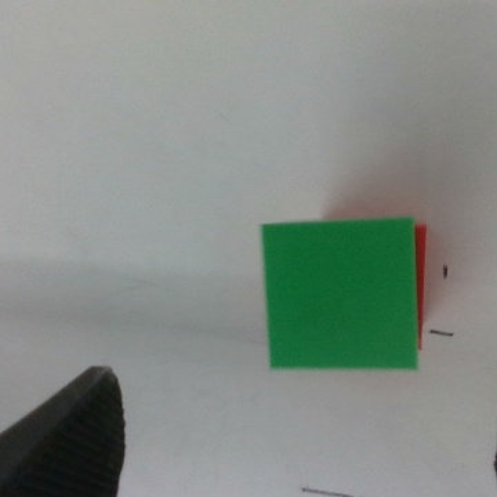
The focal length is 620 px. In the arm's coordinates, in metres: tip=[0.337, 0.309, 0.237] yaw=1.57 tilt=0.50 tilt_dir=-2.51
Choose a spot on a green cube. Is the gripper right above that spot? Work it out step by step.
Green cube: pixel (341, 296)
Spot straight below the gripper: (387, 350)
Offset right in the picture ≈ -0.015 m
Offset up in the picture ≈ 0.018 m
Picture right, in the arm's axes = (cos(yaw), sin(yaw)) = (cos(1.57), sin(1.57)) = (0.001, 1.000)
Picture up, in the arm's axes = (-sin(yaw), cos(yaw)) = (-1.000, 0.001)
Move = offset right · picture right + offset up · picture up = -0.015 · (0.001, 1.000) + 0.018 · (-1.000, 0.001) = (-0.018, -0.015) m
Goal = tip + move = (0.337, 0.309) + (-0.018, -0.015) = (0.319, 0.294) m
Length of the move = √((-0.018)² + (-0.015)²) = 0.023 m
Lined up (within 0.02 m)? 0.023 ≥ 0.02, so no
